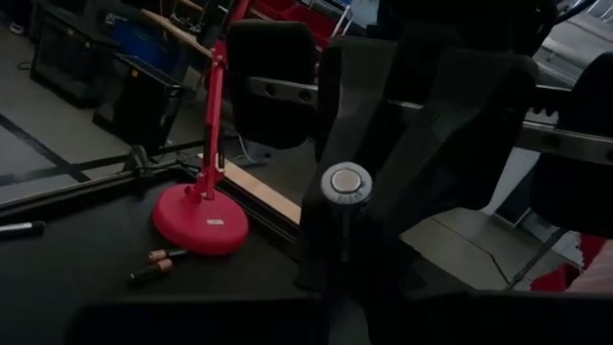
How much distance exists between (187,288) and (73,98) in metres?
2.512

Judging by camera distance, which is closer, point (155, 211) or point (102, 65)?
point (155, 211)

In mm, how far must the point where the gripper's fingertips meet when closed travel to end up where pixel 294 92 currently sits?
74

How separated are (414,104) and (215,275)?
37.5cm

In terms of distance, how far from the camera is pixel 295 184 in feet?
9.698

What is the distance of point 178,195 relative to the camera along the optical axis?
0.478 m

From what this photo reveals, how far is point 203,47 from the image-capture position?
2522 mm

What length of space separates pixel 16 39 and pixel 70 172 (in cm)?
192.2

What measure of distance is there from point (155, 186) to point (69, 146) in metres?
1.750

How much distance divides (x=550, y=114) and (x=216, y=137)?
0.419 meters

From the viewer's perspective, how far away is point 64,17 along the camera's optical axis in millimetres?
2177

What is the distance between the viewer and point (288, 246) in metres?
0.547

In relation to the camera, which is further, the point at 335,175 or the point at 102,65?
the point at 102,65

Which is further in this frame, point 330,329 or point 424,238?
point 424,238

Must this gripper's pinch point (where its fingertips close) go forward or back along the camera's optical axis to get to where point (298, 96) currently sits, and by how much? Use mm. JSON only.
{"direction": "forward", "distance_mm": 40}

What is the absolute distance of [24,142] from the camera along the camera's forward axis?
166.4cm

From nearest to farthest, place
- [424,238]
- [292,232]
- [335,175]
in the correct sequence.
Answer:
1. [335,175]
2. [292,232]
3. [424,238]

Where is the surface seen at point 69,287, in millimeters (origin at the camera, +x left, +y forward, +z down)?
(238, 306, 112)

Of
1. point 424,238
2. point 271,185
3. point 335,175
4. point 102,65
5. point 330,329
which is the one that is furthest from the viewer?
point 424,238

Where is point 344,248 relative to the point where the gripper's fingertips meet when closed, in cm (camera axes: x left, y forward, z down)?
(0.0, -2.2, 0.1)

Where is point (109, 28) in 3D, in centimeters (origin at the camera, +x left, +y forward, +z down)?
(166.3, 256.5, -123.1)

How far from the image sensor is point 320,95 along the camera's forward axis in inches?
5.32

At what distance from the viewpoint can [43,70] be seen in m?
2.208

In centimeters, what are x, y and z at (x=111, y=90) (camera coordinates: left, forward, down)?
(136.6, 213.2, -59.0)

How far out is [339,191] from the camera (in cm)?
8.0

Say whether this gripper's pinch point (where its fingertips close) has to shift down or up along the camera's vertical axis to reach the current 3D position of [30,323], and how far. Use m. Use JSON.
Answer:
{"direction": "down", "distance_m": 0.108}

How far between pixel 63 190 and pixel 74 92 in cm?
235.6
